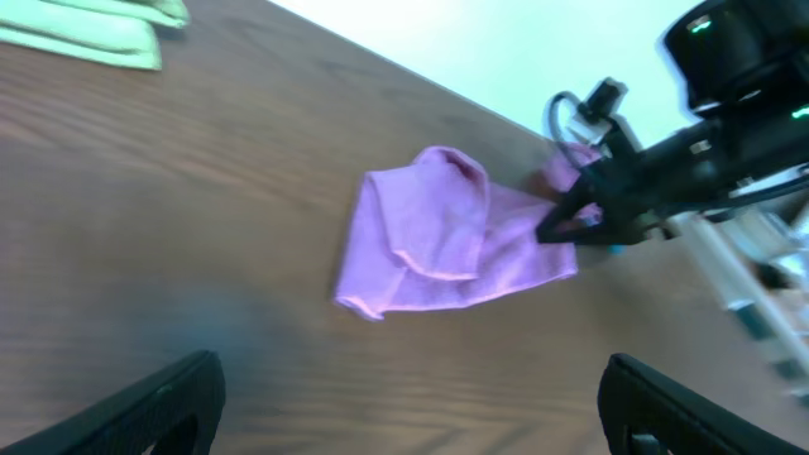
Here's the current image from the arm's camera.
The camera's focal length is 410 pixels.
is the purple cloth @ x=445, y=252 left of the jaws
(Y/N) N
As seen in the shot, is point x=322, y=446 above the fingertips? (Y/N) N
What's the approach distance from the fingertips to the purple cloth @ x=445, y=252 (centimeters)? 26.1
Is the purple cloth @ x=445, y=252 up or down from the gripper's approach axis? down
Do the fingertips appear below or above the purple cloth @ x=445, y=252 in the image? below
